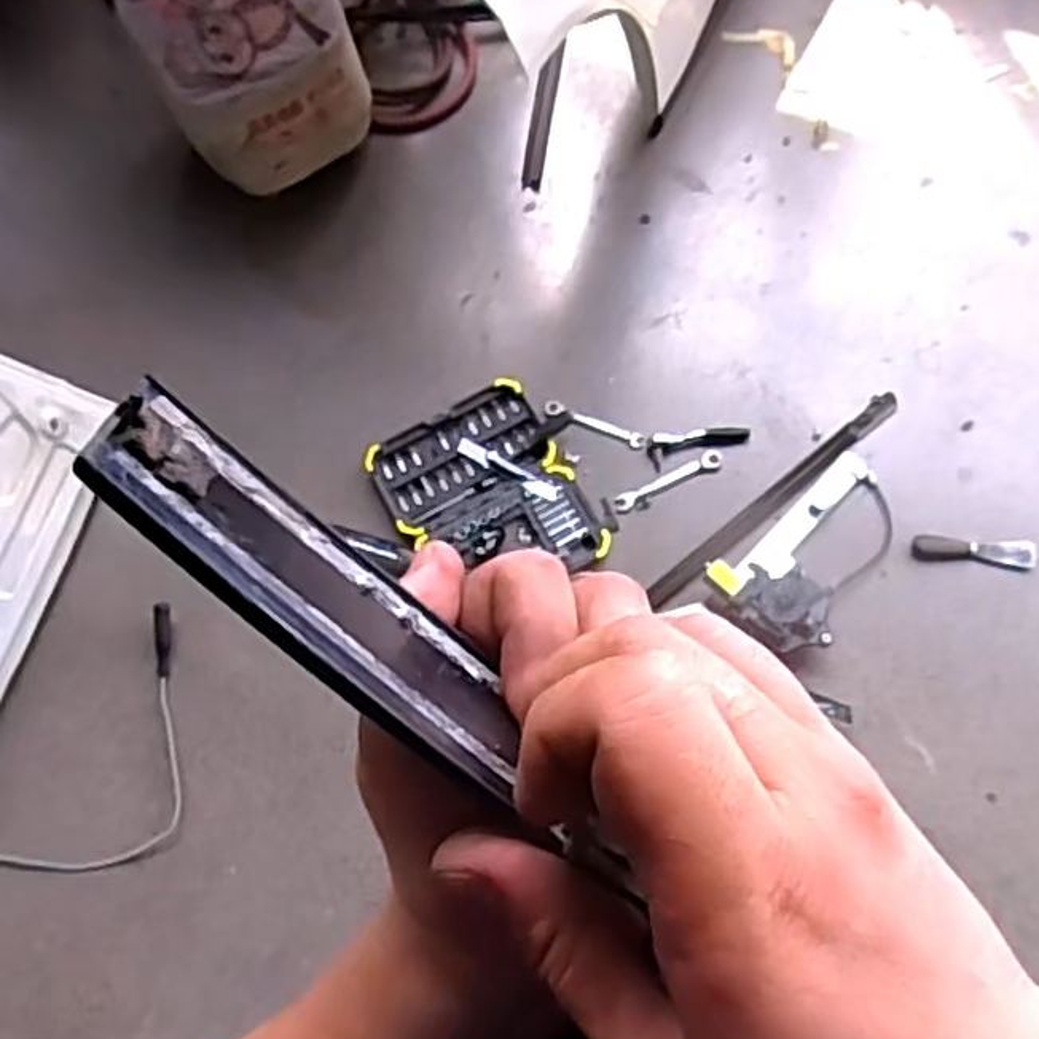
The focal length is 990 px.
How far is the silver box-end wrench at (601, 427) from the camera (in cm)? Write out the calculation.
Opposite edges: (543, 411), (645, 448)
True size across the line of sight ≈ 16.2 cm
Apparent size = sqrt((645 - 543)^2 + (448 - 411)^2) = 109 px
Distance = focal length * true size / apparent size = 990 * 16.2 / 109 = 147.1 cm
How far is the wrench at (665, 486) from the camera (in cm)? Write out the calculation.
Opposite edges: (611, 511), (723, 456)
True size across the line of sight ≈ 18.3 cm
Apparent size = sqrt((723 - 611)^2 + (511 - 456)^2) = 125 px
Distance = focal length * true size / apparent size = 990 * 18.3 / 125 = 144.9 cm
